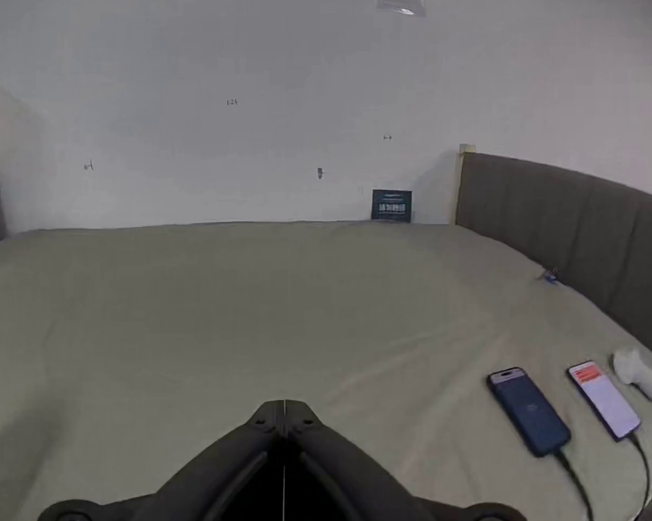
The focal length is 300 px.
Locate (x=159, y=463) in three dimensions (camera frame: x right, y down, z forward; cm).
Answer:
(-16.2, 20.7, 22.8)

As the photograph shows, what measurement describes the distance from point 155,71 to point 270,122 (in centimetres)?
51.2

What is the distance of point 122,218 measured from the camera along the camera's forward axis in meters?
1.073

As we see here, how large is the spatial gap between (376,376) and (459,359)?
0.141 meters

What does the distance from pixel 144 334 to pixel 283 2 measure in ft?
3.995

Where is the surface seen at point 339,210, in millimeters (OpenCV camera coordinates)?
(57, -206, 1238)

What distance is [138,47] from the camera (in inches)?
32.88

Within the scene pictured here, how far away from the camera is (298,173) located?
1155 mm

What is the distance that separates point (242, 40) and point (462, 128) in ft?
3.195

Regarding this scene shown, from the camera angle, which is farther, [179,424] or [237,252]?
[237,252]

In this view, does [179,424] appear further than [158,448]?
Yes

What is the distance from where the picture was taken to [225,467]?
0.062m

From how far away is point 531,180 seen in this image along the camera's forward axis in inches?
30.25

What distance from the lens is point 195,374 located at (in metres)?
0.358

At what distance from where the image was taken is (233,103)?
1.007 meters

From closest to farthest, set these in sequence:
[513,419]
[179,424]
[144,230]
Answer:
[179,424]
[513,419]
[144,230]

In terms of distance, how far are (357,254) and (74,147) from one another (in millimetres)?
1224

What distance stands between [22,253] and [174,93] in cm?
83.2

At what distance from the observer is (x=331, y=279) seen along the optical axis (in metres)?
0.667

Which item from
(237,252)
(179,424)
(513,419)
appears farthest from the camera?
(237,252)

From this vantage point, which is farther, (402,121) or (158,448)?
(402,121)

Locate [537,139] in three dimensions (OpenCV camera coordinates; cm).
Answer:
(111.7, -62.5, 126.4)

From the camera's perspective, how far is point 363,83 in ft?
3.483
